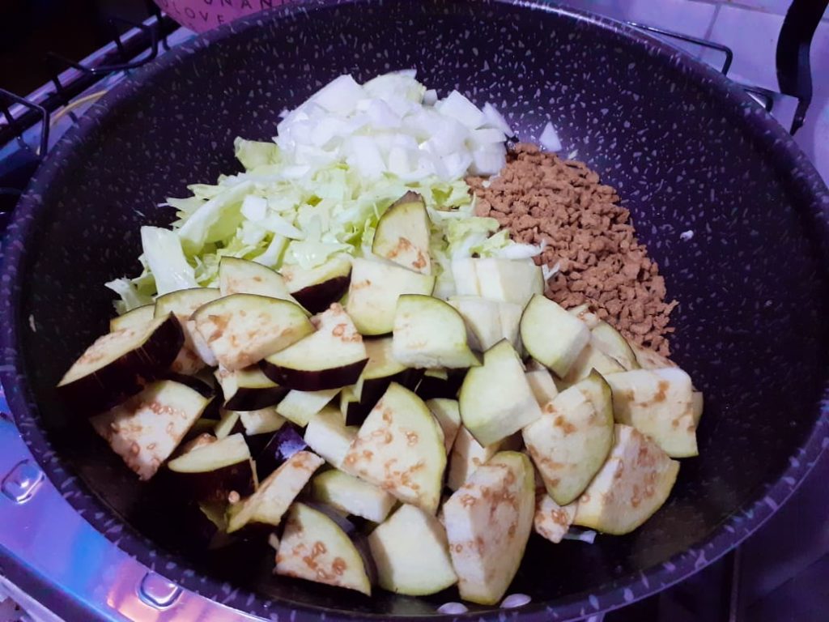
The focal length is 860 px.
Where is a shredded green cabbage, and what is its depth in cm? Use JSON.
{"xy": [308, 205], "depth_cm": 34.7}
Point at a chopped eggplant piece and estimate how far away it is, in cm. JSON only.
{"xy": [490, 526], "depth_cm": 25.3}
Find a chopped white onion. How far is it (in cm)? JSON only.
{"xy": [391, 132], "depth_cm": 36.2}
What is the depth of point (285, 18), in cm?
35.5
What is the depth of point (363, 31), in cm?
36.9
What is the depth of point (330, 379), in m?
0.271
